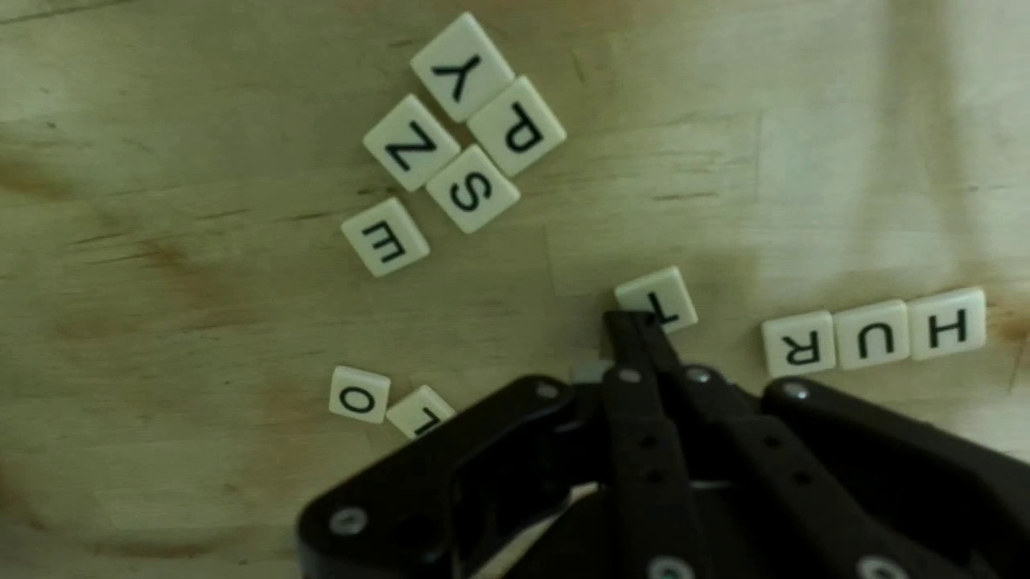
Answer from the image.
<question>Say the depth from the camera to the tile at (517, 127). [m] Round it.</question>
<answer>0.15 m or so.</answer>
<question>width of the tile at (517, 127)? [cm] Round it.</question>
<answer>My estimate is 2 cm.</answer>
